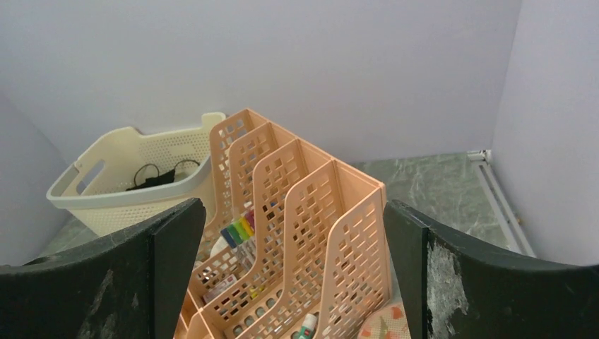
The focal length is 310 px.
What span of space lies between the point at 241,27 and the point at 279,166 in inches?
13.40

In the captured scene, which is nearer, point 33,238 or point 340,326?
point 340,326

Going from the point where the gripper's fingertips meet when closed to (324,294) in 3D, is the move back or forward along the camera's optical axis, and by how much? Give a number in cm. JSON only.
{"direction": "forward", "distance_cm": 21.7}

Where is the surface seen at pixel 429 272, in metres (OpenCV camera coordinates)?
(0.039, 0.033, 0.095)

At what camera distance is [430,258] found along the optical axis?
0.312 feet

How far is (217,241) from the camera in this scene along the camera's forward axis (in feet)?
2.126

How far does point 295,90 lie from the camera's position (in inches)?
27.58

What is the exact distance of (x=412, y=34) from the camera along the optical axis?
59.3cm

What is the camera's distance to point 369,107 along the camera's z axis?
70.7cm

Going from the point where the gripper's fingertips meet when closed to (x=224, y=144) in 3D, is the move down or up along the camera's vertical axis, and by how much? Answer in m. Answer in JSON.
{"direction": "up", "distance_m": 0.062}

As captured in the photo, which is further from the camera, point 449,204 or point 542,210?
point 449,204

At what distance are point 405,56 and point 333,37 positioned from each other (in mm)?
152

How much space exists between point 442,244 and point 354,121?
66.6 cm

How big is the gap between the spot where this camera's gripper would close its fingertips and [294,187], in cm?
22.6

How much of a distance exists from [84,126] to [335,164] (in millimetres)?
792

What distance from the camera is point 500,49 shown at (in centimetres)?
58.8

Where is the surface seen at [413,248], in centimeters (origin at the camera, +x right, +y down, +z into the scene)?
(3.8, 2.9, 10.8)

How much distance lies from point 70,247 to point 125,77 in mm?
468

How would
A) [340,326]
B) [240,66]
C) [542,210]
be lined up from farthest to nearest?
[240,66] → [542,210] → [340,326]

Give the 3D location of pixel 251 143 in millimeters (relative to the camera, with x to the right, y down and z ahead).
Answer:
(-90, -42, 512)

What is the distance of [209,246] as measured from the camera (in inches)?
25.36

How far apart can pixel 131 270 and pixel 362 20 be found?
0.613 metres

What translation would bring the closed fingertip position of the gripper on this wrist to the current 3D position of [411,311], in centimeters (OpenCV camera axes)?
(4.5, 3.4, -3.7)

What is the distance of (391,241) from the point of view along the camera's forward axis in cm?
13.6

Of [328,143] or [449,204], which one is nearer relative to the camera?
[449,204]

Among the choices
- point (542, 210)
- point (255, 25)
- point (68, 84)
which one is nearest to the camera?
point (542, 210)

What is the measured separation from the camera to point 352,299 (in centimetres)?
42.2
